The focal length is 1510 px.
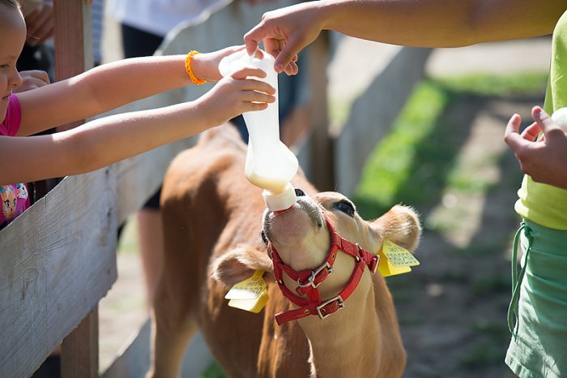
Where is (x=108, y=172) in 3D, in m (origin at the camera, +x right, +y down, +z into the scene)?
(-0.69, -0.07, 5.96)

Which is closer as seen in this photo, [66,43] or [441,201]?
[66,43]

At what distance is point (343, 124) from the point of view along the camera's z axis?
13104 mm

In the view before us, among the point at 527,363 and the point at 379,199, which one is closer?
the point at 527,363

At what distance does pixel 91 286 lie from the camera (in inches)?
220

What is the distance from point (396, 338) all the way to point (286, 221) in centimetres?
164

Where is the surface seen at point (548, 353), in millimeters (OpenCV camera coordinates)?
(747, 462, 4263)

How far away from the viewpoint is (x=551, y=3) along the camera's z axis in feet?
14.9

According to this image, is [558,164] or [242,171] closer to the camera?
[558,164]

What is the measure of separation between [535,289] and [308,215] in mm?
690

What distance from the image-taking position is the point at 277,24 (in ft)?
14.9

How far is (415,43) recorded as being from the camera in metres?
4.85

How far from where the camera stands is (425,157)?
15.0 meters

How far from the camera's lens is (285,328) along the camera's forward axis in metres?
5.72

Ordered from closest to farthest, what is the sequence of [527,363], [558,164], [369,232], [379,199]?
[558,164] < [527,363] < [369,232] < [379,199]

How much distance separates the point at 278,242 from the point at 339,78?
51.3ft

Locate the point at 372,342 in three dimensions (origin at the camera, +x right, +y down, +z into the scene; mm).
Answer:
(309, 534, 5268)

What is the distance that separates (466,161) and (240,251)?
9.89 metres

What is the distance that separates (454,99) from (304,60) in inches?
218

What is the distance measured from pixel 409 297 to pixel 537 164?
6.24 meters

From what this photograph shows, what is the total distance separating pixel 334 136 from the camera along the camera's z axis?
12.6 meters

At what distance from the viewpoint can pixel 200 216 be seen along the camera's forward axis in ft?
23.6

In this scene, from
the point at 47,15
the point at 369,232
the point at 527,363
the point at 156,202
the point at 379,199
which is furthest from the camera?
the point at 379,199
